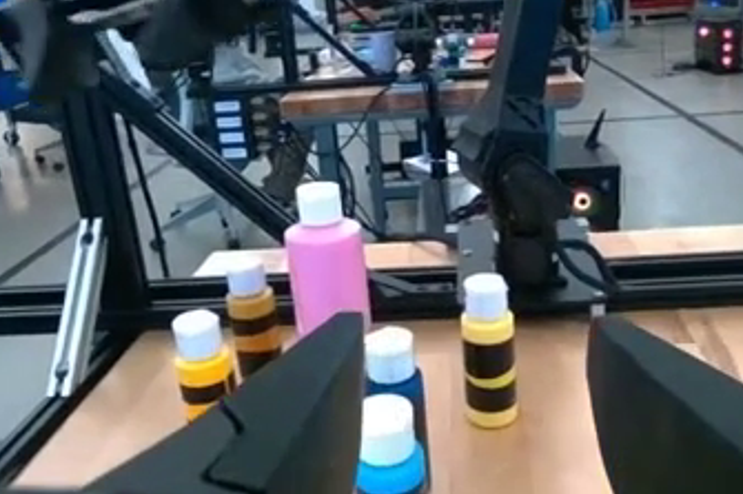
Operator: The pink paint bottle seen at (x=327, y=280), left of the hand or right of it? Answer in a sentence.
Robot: To reach the pink paint bottle seen at (x=327, y=280), the hand has to go left.
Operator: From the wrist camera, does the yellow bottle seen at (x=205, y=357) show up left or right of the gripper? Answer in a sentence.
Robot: The yellow bottle seen at (x=205, y=357) lies to the gripper's left.
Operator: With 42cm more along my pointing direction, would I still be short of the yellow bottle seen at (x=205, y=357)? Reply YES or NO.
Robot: NO
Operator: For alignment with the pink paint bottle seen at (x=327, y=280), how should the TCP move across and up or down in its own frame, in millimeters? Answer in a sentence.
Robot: The alignment correction needed for the pink paint bottle seen at (x=327, y=280) in the gripper's frame is 67mm left and 137mm down.
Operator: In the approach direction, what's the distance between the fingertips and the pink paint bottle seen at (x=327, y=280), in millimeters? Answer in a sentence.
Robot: In the gripper's forward direction, the gap from the tips to the pink paint bottle seen at (x=327, y=280) measures 313mm.
